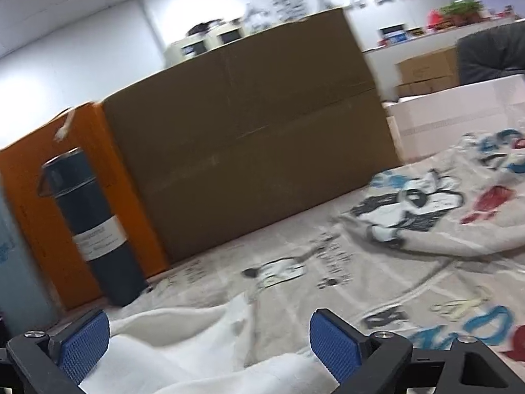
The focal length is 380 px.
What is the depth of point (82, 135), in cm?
53.7
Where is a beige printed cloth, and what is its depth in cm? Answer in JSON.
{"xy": [451, 282], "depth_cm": 23.9}
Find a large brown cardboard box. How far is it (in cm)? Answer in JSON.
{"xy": [251, 149], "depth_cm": 55.8}
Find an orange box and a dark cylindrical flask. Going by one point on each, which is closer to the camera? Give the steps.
Orange box: at (29, 216), depth ~ 56.2 cm
Dark cylindrical flask: at (92, 221), depth ~ 48.7 cm
Comparison: 48.7 < 56.2
Answer: dark cylindrical flask
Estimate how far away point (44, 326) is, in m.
0.537
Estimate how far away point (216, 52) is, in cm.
52.8
